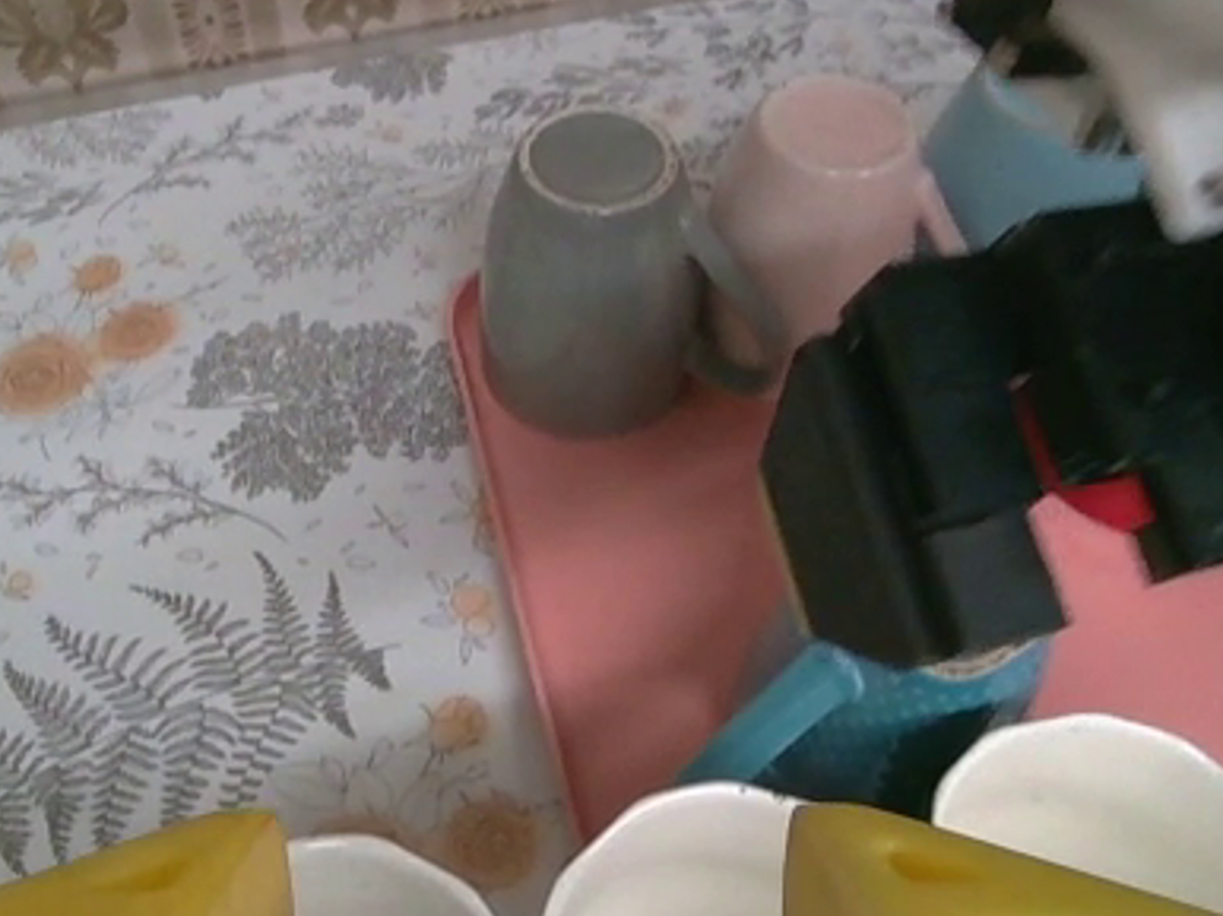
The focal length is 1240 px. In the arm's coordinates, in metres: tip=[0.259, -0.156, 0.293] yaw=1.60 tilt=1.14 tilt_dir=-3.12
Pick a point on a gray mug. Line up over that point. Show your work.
Gray mug: at (606, 251)
Going straight down, the gripper lands: below the image
Gap right in the image ~ 0.029 m
Gap up in the image ~ 0.257 m
Image right, in the arm's axes = (cos(yaw), sin(yaw)) = (cos(1.60), sin(1.60)) = (-0.029, 1.000)
Image up, in the arm's axes = (-sin(yaw), cos(yaw)) = (-1.000, -0.029)
Move = gap right * image right + gap up * image up = 0.029 * (-0.029, 1.000) + 0.257 * (-1.000, -0.029) = (-0.258, 0.022) m
Goal = tip + move = (0.259, -0.156) + (-0.258, 0.022) = (0.001, -0.134) m
Length of the move = sqrt((-0.258)**2 + 0.022**2) = 0.259 m
Lined up to begin with (within 0.02 m)? 0.259 >= 0.02, so no
